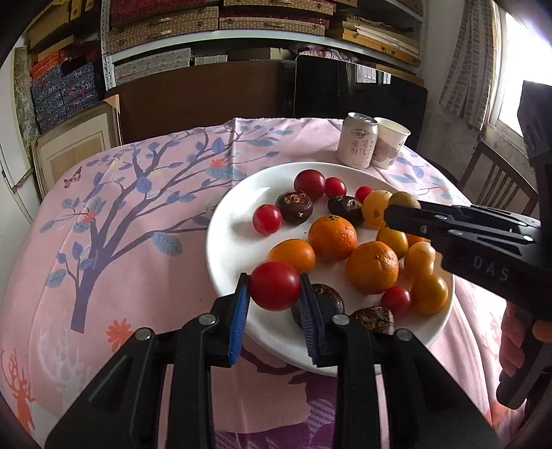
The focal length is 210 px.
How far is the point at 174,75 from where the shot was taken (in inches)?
28.35

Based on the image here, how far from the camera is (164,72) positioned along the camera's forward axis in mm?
695

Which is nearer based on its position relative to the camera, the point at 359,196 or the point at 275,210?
the point at 275,210

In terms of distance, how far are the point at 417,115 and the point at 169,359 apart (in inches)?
63.46

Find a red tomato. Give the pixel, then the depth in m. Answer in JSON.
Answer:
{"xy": [275, 290], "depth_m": 0.108}

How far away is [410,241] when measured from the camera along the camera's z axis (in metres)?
0.191

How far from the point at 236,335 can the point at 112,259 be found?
0.203 m

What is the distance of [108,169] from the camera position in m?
0.317

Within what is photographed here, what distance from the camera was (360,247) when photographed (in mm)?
169

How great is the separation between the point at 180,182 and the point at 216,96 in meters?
0.795

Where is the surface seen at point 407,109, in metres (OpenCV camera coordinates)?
(0.864, -0.755, 1.002)

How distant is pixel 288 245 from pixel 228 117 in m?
0.972

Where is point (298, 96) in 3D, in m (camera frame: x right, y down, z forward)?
(0.123, -0.631, 0.880)

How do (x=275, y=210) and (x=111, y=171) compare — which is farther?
(x=111, y=171)

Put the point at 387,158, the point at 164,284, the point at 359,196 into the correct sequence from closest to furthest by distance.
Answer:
the point at 164,284
the point at 359,196
the point at 387,158

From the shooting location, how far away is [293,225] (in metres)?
0.234

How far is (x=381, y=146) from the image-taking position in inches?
13.00

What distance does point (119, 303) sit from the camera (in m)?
0.157
